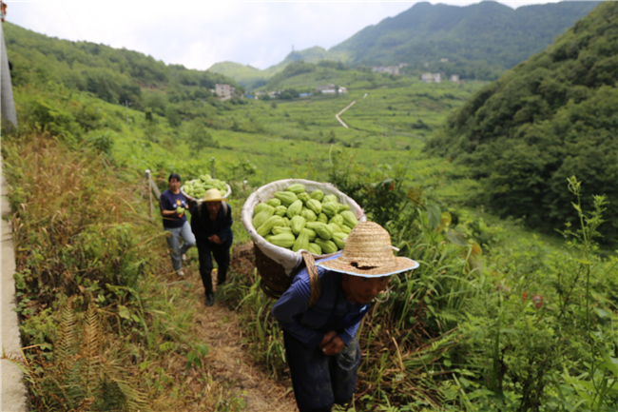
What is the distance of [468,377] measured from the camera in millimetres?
2723

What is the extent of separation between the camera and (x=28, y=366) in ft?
6.42

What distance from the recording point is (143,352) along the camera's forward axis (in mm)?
2814

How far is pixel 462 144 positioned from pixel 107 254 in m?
44.5

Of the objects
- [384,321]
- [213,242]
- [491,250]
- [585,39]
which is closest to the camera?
[384,321]

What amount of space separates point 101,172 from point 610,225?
29493 mm

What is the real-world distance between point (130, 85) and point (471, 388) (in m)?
58.8

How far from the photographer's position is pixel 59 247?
304cm

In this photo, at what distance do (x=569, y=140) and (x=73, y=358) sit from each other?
118 feet

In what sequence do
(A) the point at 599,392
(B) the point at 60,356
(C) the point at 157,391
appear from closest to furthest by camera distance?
(A) the point at 599,392 → (B) the point at 60,356 → (C) the point at 157,391

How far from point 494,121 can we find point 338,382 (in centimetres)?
4315

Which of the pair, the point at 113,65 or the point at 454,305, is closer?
the point at 454,305

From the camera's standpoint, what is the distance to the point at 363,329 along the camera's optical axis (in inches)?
128

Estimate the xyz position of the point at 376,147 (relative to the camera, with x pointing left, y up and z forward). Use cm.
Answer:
(-1061, 918, 4906)

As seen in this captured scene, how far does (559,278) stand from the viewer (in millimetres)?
1997

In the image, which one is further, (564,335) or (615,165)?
(615,165)

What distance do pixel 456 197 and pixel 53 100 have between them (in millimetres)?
31758

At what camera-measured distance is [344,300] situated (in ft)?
6.72

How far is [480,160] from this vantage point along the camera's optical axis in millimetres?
36000

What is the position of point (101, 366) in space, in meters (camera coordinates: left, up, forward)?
(1.35, -1.05, 2.02)

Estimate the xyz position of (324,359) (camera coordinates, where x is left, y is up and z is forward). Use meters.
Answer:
(-0.11, -1.06, 2.15)

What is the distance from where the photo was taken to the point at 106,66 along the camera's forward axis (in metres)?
55.0

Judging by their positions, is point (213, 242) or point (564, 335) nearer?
point (564, 335)
